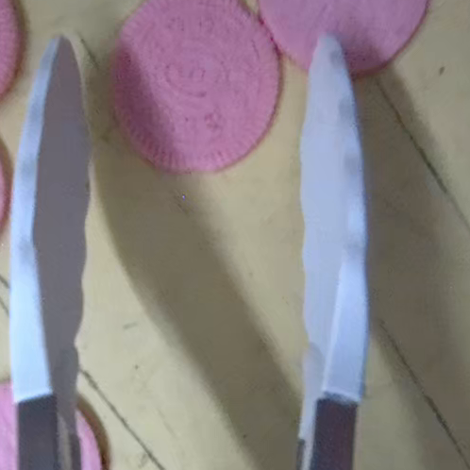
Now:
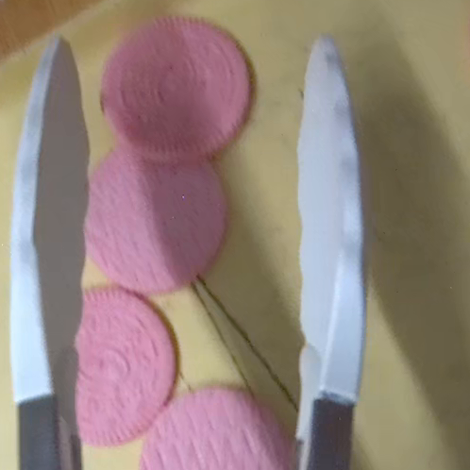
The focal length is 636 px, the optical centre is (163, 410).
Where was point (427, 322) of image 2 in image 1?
[229, 292]
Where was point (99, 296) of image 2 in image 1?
out of view
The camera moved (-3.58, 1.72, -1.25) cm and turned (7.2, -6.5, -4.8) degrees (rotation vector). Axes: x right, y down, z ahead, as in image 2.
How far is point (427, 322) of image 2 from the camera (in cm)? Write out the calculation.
Same point in image 1: (229, 292)
Lens distortion: small, but non-square pixels can throw off triangulation
Depth by eye ~ 17.6 cm
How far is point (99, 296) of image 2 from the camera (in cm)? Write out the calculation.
Same point in image 1: out of view, so can't triangulate
Depth by eye ~ 18.5 cm
